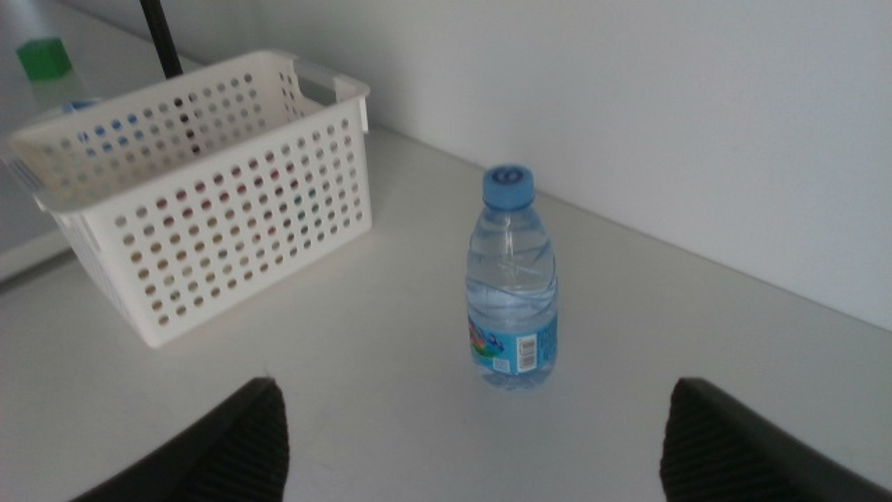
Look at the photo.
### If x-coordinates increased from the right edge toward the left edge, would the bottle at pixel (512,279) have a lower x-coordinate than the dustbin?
yes

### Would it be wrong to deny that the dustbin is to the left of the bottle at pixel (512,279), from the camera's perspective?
yes

